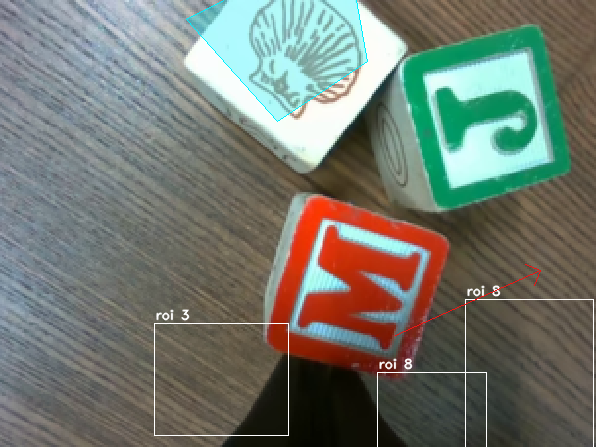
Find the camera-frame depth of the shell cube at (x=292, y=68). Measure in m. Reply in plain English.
The camera is separated from the shell cube at (x=292, y=68) by 0.07m.

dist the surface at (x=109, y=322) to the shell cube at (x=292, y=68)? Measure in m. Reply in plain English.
In the real scene, the surface at (x=109, y=322) and the shell cube at (x=292, y=68) are separated by 0.08m, point to point.

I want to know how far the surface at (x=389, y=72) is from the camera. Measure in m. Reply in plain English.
The surface at (x=389, y=72) appears at a camera distance of 0.07m.

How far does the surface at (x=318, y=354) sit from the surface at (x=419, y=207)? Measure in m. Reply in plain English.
distance from the surface at (x=419, y=207) to the surface at (x=318, y=354) is roughly 0.04m

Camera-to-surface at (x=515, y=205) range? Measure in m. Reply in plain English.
The surface at (x=515, y=205) has a depth from the camera of 0.11m.

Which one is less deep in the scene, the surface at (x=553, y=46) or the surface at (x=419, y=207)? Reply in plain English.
Between the surface at (x=419, y=207) and the surface at (x=553, y=46), the nearer to the camera turns out to be the surface at (x=419, y=207).

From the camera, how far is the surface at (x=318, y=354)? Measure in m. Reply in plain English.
The surface at (x=318, y=354) appears at a camera distance of 0.08m.

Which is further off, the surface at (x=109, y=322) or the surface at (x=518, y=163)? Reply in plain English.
Of the two, the surface at (x=109, y=322) and the surface at (x=518, y=163), the farther is the surface at (x=109, y=322).

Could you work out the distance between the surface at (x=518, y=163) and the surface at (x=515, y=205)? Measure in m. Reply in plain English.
distance from the surface at (x=518, y=163) to the surface at (x=515, y=205) is roughly 0.04m

